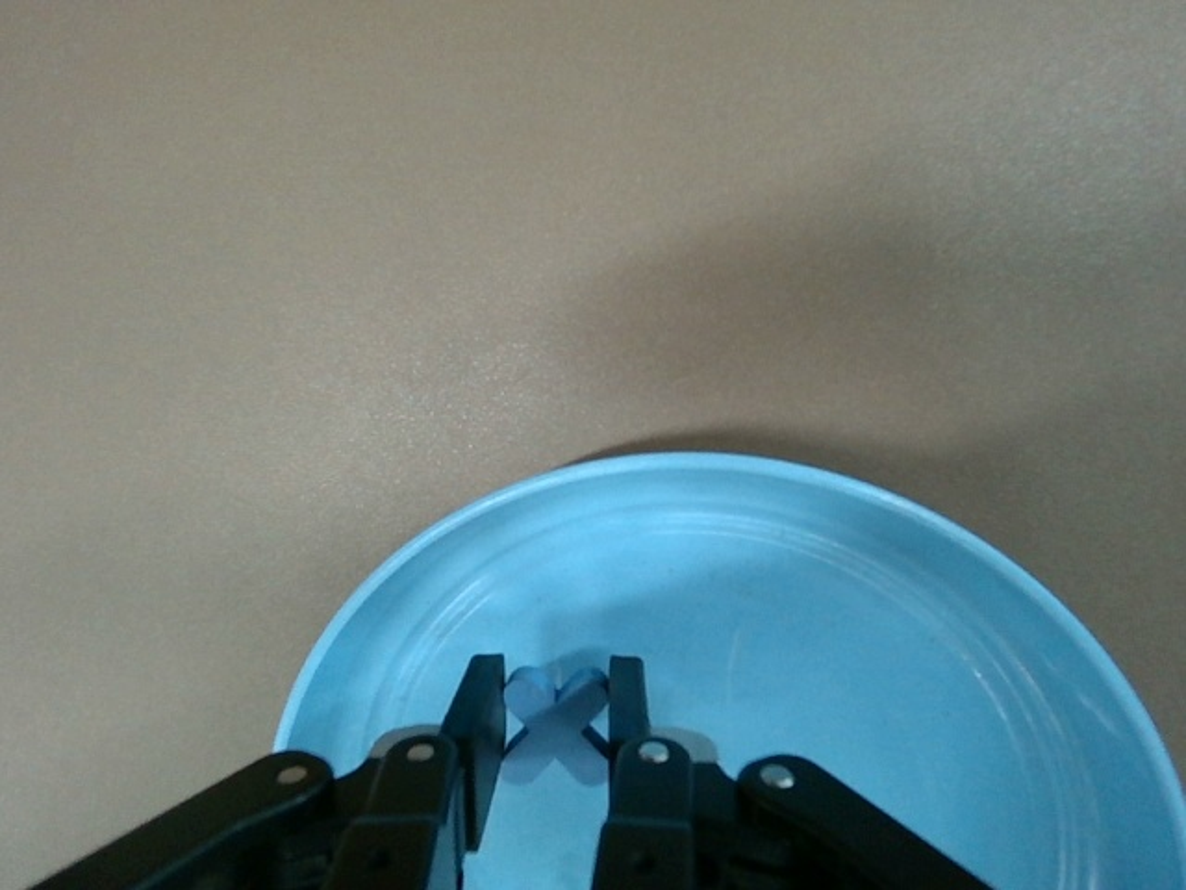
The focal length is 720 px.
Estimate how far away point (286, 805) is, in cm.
10.3
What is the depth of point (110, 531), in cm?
19.6
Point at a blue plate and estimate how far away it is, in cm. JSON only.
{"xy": [812, 616], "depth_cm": 16.5}
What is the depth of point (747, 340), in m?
0.164
